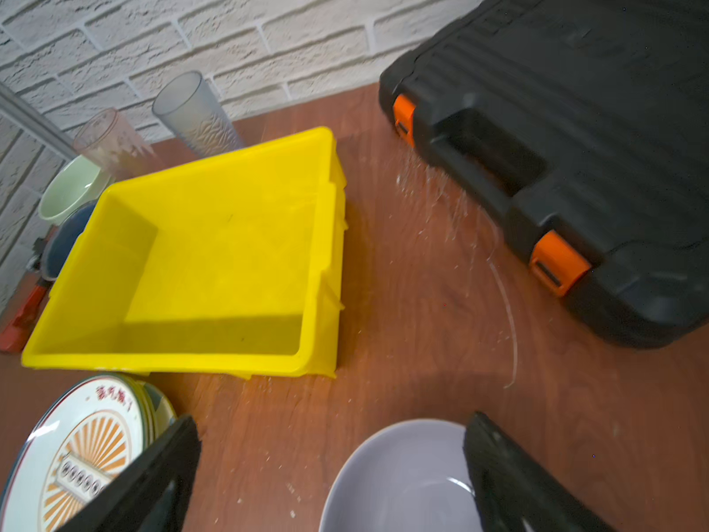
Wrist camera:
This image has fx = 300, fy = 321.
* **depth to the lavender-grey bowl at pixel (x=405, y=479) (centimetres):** 24.7
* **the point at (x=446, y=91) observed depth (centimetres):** 32.1
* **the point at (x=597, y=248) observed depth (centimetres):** 21.7
